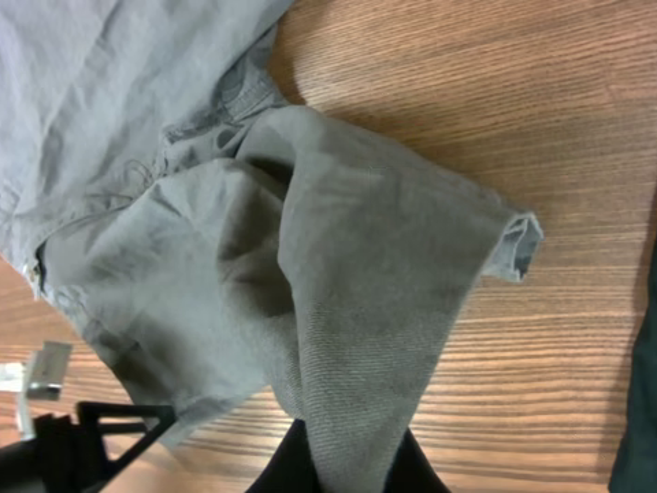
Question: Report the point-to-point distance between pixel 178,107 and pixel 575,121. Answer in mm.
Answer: 267 mm

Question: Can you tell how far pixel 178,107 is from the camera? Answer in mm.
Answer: 332 mm

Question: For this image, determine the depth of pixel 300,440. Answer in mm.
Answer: 68 mm

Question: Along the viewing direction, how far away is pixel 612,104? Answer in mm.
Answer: 234 mm

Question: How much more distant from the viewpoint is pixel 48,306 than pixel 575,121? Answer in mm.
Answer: 212 mm

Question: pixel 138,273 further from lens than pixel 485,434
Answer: yes

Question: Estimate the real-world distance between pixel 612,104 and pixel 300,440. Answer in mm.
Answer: 253 mm

